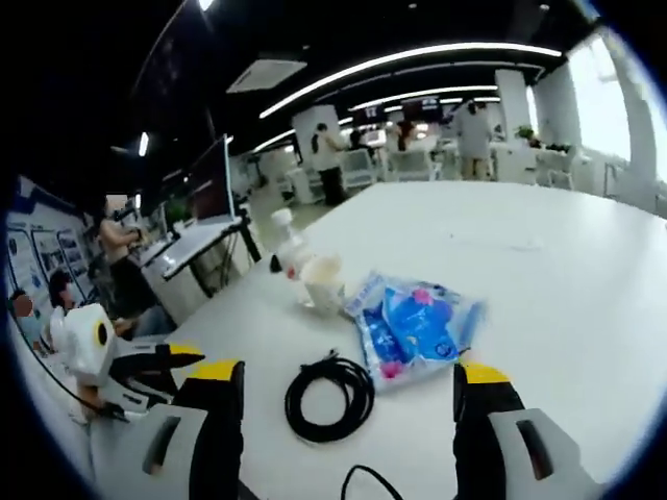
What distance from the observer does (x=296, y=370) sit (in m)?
0.281

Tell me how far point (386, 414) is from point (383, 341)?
9.7 centimetres

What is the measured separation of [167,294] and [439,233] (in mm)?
1948

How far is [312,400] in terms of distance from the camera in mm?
234

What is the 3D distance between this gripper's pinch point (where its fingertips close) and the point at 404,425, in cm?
14.2

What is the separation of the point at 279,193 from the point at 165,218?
3845 millimetres

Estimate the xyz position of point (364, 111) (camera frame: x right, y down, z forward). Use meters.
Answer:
(0.306, -2.383, 2.956)

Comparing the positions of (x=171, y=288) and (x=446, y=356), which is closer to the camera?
(x=446, y=356)

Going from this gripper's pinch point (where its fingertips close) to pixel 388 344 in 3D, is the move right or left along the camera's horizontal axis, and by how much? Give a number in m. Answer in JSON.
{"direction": "right", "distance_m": 0.043}

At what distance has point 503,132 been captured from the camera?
3.472 meters

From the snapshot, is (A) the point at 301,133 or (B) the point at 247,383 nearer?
(B) the point at 247,383

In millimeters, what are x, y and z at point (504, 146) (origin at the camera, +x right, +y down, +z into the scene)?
(2097, -1498, 2041)

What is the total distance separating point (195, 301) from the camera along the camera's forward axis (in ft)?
5.221

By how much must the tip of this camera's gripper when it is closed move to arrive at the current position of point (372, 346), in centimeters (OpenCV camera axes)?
(2.4, 5.7, 14.3)

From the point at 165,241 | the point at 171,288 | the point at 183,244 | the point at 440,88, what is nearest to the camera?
the point at 183,244

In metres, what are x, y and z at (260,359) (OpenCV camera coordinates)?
(-0.136, 0.160, 0.309)

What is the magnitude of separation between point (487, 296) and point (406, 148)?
2.343m

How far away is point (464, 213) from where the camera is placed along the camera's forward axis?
23.08 inches

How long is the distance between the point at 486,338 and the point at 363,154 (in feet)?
9.441

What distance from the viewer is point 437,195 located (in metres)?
0.778

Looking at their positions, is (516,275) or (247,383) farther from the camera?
(516,275)

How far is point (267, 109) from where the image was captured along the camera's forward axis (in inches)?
148.02

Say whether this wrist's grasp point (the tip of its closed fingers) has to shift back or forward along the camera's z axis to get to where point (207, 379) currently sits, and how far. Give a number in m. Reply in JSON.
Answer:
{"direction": "back", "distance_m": 0.057}

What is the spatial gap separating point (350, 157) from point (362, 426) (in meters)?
3.037

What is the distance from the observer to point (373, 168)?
2.784m

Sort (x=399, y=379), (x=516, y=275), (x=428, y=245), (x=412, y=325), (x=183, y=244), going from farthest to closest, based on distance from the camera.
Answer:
(x=183, y=244), (x=428, y=245), (x=516, y=275), (x=412, y=325), (x=399, y=379)

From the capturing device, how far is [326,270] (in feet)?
1.132
